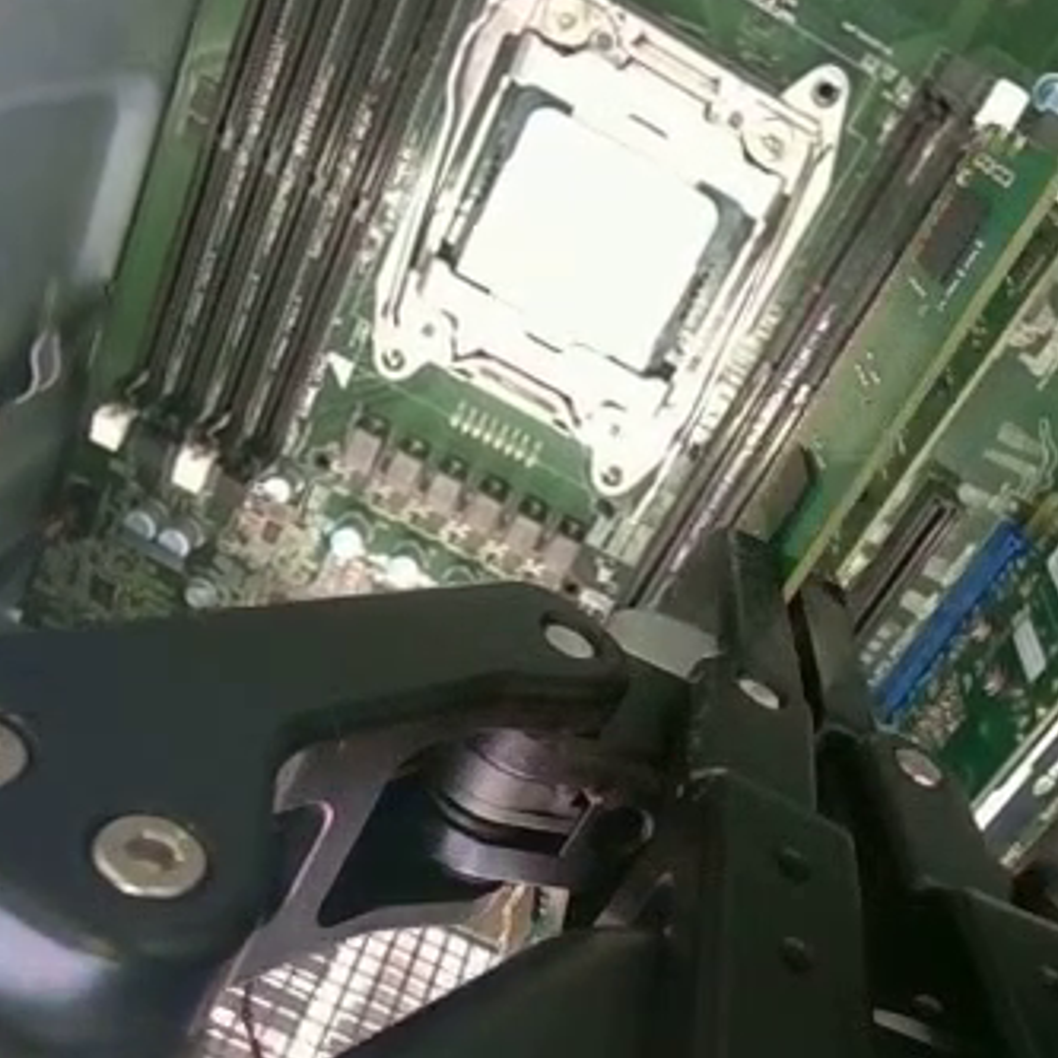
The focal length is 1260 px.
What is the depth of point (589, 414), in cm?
28.3
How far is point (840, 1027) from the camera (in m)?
0.082
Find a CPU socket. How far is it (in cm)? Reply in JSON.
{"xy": [617, 198], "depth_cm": 25.6}
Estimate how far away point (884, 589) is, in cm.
30.1
